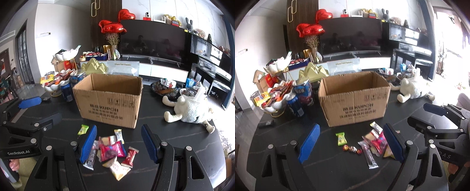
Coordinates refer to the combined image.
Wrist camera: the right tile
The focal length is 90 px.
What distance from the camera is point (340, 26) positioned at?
46.54 inches

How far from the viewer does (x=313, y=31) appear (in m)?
0.960

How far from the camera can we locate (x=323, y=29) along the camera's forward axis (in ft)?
3.672

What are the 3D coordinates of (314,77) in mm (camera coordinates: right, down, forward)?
(-216, -131, 488)

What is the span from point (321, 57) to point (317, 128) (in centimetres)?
161.9

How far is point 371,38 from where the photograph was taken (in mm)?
1415

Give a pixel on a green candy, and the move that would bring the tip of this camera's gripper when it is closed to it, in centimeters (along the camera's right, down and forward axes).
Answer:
(341, 139), offset (-3.4, 10.1, 16.2)

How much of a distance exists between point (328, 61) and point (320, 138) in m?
1.312

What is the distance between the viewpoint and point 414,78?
435 mm

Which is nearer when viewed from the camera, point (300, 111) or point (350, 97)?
point (350, 97)

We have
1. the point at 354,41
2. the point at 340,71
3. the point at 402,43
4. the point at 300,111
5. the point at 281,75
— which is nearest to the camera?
the point at 300,111

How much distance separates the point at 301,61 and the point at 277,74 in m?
1.613

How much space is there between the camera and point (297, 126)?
348 millimetres

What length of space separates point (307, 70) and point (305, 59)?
114.8 cm

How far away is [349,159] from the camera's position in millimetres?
242

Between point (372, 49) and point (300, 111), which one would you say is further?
point (372, 49)

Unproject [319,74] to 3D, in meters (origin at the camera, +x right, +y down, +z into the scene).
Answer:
(-0.184, -0.152, 0.494)

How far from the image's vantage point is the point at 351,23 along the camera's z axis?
3.850ft
